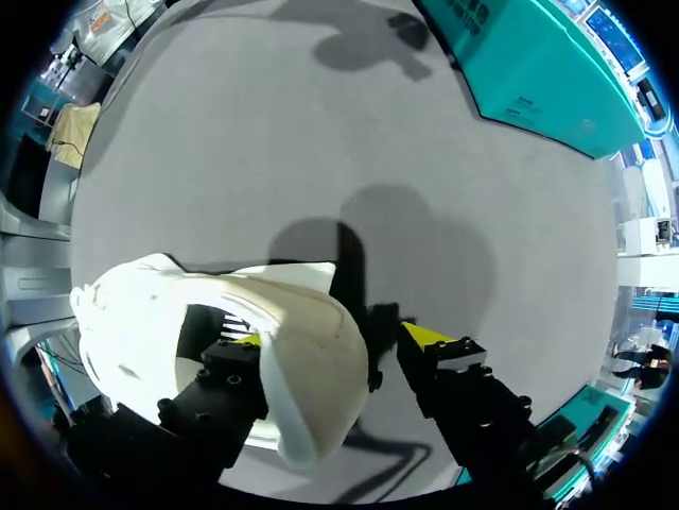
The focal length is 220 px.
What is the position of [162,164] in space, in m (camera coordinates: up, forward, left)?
(0.082, 0.163, 0.185)

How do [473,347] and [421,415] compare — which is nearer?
[473,347]

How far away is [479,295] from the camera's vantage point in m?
0.160

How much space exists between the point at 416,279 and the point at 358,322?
5.3 cm

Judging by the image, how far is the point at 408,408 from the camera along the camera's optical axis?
0.503 feet

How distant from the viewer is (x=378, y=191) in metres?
0.164

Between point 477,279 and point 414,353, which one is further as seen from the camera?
point 477,279

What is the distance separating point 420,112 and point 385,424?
0.282m

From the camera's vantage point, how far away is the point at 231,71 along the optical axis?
0.170m

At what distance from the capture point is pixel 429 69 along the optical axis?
17.2cm

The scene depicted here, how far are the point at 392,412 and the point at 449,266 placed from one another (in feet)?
0.446

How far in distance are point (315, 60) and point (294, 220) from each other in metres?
0.170

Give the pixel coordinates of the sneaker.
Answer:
[158,318]

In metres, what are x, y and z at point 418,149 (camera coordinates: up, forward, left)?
(0.078, 0.166, -0.061)

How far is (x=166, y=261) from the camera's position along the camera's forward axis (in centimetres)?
15.1

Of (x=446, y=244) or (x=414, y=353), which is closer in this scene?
(x=414, y=353)

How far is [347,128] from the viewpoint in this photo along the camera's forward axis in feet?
0.546

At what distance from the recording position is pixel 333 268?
15.2 centimetres
